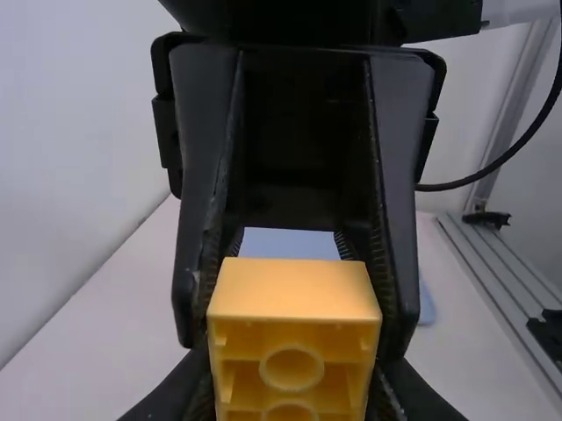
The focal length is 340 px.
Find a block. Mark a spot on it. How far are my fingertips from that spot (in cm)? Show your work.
Where the fingertips would meet: at (290, 338), depth ~ 9.5 cm
Block: at (293, 288), depth ~ 6.9 cm
Forward = object depth - fingertip depth = 6.9 - 9.5 = -2.6 cm
Right of the fingertips ~ 0.1 cm
Down from the fingertips ~ -1.9 cm
Total distance = sqrt(forward**2 + right**2 + down**2) = sqrt((-2.6)**2 + 0.1**2 + (-1.9)**2) = 3.2 cm
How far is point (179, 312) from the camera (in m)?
0.060
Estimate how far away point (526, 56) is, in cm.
72.6
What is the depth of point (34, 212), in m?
0.428
